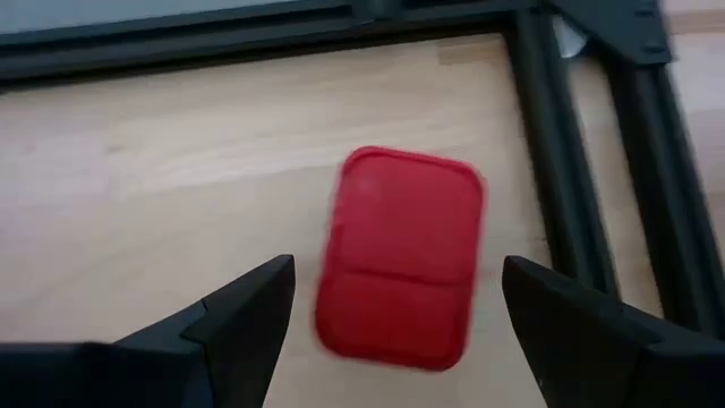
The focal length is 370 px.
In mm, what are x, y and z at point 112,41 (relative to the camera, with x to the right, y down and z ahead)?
(-128, -84, 186)

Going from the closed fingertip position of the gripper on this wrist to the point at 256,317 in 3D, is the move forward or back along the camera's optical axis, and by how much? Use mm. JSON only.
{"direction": "back", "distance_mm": 32}

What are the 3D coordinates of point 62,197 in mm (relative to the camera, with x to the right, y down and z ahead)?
(-157, -4, 189)

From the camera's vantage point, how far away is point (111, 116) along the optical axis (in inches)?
7.68

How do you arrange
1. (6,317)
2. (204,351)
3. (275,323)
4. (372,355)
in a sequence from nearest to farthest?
(204,351), (275,323), (372,355), (6,317)

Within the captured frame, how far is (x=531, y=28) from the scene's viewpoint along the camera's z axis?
19.6 cm

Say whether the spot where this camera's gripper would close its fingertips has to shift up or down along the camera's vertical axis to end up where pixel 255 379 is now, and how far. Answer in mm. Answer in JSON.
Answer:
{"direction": "down", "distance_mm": 19}

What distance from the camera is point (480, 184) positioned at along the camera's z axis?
120mm

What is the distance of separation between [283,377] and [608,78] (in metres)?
0.237

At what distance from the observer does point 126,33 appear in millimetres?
185

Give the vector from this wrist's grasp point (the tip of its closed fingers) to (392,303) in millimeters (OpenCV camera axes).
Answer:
(-2, 11, 1)

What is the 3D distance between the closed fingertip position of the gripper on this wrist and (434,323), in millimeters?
20

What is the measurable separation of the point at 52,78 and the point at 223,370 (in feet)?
0.698

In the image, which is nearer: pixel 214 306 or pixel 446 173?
pixel 214 306

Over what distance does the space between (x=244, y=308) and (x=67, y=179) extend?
0.592 ft

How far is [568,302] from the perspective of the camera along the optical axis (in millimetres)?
76

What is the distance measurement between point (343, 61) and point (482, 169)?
3.81 inches

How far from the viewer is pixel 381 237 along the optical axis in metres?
0.112

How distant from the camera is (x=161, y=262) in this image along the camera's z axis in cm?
18.7

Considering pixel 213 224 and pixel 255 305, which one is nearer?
pixel 255 305

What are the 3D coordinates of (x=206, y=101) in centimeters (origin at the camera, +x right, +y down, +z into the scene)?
(-8.5, -5.7, 19.8)

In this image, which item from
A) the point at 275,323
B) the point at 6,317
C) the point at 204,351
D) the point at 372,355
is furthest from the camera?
the point at 6,317

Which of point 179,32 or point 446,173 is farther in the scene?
point 179,32

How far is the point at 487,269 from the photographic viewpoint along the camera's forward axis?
0.635 ft

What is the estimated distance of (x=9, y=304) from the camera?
7.16 inches

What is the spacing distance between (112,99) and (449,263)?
0.197 m

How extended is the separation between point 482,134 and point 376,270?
125mm
